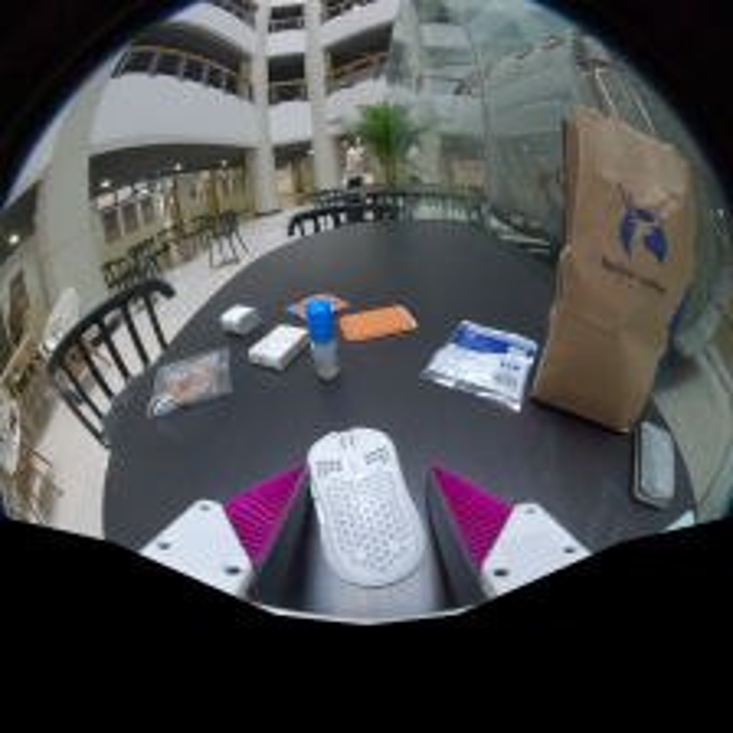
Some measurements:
Question: Point to a dark round tabletop, then give the depth in cm. If it isn't there, say N/A.
Answer: (492, 443), 21.8 cm

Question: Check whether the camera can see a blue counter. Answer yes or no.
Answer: No

Question: Check whether the camera can see a small blue-capped bottle. Answer yes or no.
Answer: Yes

Question: Work out how far the surface at (538, 400) is from the surface at (341, 423). Measure in cm. Number only.
Answer: 19.4

